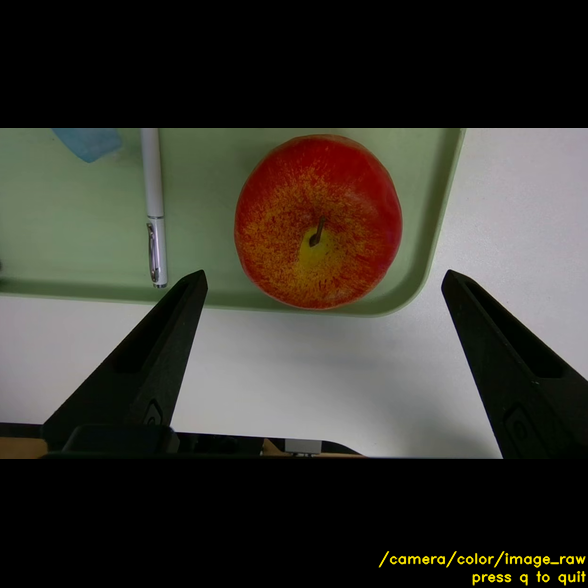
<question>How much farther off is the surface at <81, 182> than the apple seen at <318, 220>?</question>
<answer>2.1 inches</answer>
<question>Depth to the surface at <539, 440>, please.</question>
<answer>2.6 inches</answer>
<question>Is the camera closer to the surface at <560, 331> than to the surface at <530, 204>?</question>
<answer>no</answer>
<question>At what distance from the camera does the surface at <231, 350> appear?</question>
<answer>9.3 inches</answer>
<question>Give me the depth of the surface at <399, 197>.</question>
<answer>7.1 inches</answer>
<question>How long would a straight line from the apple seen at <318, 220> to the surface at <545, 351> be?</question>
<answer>3.5 inches</answer>
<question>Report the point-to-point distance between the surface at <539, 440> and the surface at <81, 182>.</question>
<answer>9.3 inches</answer>
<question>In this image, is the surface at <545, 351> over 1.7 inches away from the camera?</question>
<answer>yes</answer>
